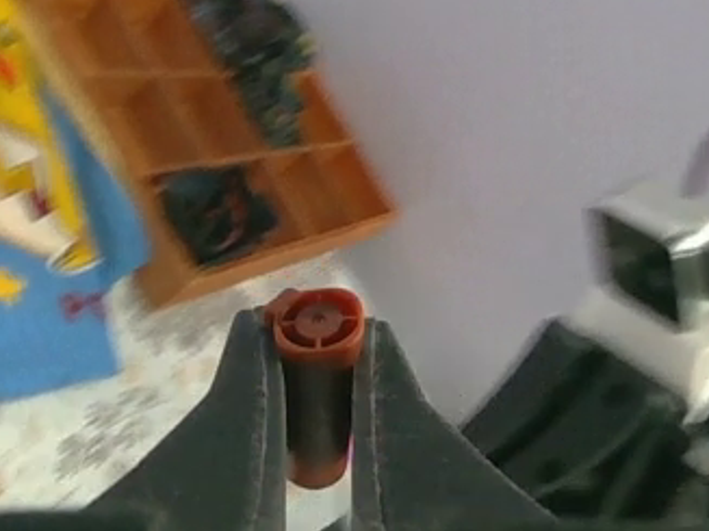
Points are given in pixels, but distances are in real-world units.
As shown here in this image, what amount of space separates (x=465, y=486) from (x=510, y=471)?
225 mm

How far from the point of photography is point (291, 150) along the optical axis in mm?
827

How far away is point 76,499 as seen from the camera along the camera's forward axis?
0.539 meters

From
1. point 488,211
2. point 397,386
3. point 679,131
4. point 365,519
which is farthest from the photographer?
point 488,211

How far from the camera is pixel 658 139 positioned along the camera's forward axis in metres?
0.826

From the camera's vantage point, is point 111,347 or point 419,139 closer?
point 111,347

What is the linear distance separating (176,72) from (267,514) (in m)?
0.763

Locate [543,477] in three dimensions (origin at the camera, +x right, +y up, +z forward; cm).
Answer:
(5.9, -6.6, 29.7)

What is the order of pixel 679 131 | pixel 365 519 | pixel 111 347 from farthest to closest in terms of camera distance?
pixel 679 131 > pixel 111 347 > pixel 365 519

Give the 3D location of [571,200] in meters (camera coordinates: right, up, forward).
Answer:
(0.202, 0.061, 0.871)

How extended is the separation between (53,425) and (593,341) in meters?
0.353

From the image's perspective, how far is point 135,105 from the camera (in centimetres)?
74.3

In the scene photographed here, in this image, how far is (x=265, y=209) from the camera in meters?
0.697

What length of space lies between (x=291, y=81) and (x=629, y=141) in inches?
12.25

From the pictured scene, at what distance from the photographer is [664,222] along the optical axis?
11.88 inches

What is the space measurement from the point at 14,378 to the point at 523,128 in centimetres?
53.2

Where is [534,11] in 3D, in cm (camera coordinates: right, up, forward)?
(16.6, 23.3, 84.8)

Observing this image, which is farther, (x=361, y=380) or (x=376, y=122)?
(x=376, y=122)

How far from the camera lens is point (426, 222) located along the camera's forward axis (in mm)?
938

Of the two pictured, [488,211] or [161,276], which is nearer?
[161,276]

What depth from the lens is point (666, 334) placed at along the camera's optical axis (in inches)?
12.27

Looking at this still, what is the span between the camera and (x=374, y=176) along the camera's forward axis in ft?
3.094

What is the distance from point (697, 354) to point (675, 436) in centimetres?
2.8
